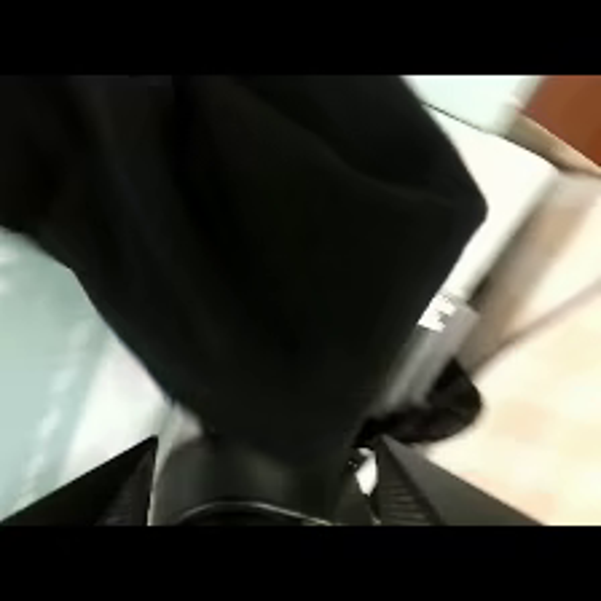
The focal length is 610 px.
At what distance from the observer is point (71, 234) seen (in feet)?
1.063

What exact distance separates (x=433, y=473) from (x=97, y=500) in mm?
85

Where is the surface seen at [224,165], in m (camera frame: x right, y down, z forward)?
(-0.018, -0.082, 0.299)

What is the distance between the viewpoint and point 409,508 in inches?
6.49

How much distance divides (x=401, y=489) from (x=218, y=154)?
0.631 feet

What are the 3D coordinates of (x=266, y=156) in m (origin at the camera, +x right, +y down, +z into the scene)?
(0.003, -0.086, 0.297)

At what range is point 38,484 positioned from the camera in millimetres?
451

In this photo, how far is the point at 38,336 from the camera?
39.9cm

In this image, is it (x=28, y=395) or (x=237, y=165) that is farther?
(x=28, y=395)

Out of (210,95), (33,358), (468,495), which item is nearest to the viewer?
(468,495)

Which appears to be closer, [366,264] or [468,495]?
[468,495]

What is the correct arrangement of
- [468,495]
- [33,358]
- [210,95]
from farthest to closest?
1. [33,358]
2. [210,95]
3. [468,495]

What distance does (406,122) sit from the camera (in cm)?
30.6

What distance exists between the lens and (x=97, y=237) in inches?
12.65

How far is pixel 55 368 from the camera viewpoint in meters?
0.412

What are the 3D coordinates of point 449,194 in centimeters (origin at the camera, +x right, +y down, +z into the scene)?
(9.6, -7.1, 31.5)

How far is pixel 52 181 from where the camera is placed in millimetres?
313

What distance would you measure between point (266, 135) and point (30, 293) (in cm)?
18.6

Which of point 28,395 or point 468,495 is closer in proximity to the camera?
point 468,495

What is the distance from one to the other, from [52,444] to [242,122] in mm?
270

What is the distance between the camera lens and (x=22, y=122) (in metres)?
0.298

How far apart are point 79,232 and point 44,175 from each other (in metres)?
0.032
